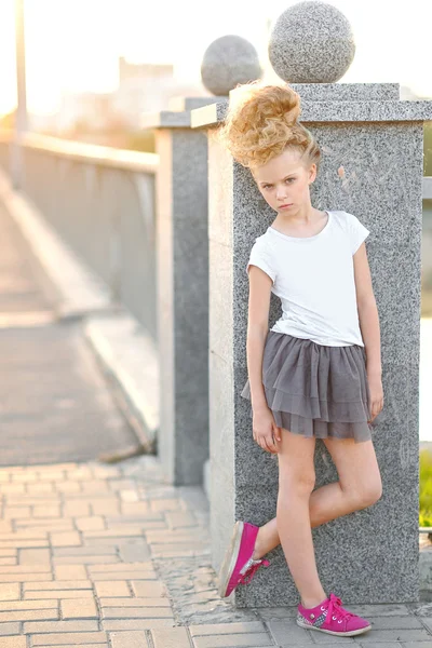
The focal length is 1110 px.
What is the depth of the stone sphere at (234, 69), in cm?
505.1
